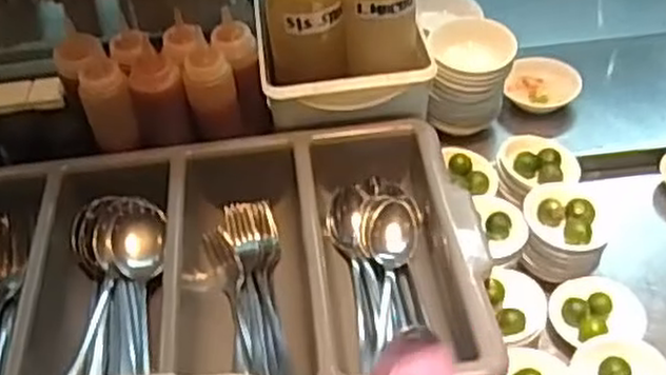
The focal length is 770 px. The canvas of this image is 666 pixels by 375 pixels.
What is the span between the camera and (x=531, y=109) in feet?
2.769

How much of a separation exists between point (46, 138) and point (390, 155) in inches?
13.73

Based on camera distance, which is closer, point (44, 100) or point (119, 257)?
point (119, 257)

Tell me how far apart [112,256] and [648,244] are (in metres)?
0.508

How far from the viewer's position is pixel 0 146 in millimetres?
769

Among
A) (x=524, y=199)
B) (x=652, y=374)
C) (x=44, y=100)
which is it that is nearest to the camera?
(x=652, y=374)

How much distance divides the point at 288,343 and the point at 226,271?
100 millimetres

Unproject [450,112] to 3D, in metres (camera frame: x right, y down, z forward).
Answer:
(0.121, -0.078, 0.796)

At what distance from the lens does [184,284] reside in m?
0.676

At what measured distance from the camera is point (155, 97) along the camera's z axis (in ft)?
2.367

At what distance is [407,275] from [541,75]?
297mm

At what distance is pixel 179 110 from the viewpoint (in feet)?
2.400

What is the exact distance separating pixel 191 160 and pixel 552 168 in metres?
0.343

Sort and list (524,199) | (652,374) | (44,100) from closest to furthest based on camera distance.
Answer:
(652,374)
(524,199)
(44,100)

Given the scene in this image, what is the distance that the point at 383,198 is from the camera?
73.7 cm

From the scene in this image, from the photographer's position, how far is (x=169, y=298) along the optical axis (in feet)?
2.042

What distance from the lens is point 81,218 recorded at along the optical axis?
2.341ft

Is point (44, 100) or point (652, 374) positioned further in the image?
point (44, 100)

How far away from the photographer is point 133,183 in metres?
0.745

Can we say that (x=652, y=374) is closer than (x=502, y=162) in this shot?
Yes

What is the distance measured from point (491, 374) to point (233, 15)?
0.406 meters

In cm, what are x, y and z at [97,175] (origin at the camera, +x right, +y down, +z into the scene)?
(-23.0, -1.2, 73.9)

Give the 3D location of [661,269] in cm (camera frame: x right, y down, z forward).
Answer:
(30.2, 7.5, 72.8)
